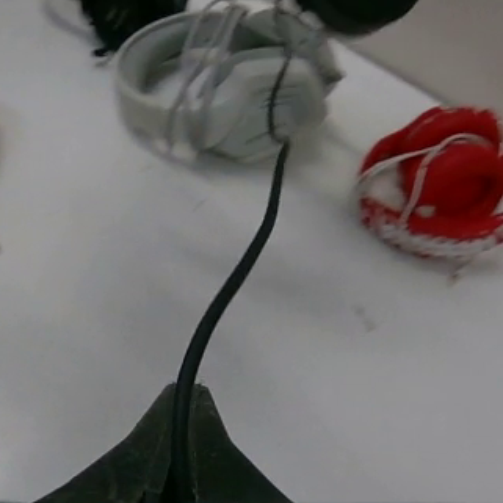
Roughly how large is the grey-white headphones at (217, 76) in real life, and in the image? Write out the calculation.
Actual span ~ 20.4 cm
Endpoints: (117, 55), (324, 99)
Span in pixels = sqrt((324 - 117)**2 + (99 - 55)**2) = 212 px
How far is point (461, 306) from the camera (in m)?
0.519
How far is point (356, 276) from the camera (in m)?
0.524
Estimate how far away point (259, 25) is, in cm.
56.0
